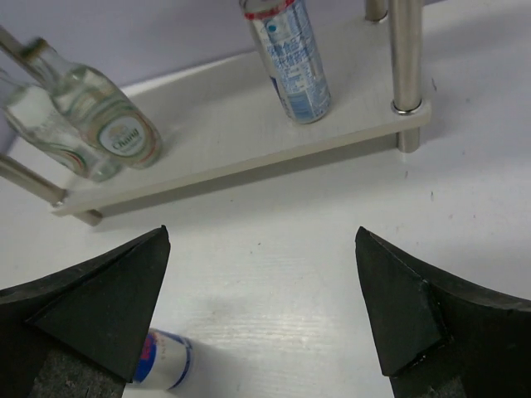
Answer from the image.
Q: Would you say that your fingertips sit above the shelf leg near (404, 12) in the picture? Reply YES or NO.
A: NO
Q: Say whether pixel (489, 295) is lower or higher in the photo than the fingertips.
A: Lower
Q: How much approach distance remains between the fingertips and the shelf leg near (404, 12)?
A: Roughly 18 cm
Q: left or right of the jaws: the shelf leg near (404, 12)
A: Right
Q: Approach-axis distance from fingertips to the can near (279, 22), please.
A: Roughly 19 cm
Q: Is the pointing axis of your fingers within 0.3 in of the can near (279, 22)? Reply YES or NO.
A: NO
